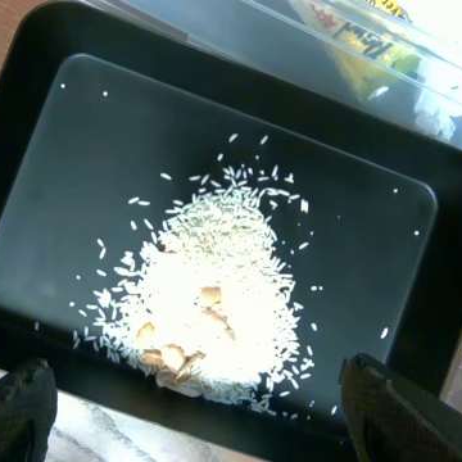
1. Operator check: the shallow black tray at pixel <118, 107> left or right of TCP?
left
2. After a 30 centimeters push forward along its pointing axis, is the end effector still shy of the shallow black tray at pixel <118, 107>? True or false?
False
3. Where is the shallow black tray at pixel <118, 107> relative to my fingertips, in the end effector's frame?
Left 4.5 centimeters / up 3.0 centimeters / forward 18.4 centimeters
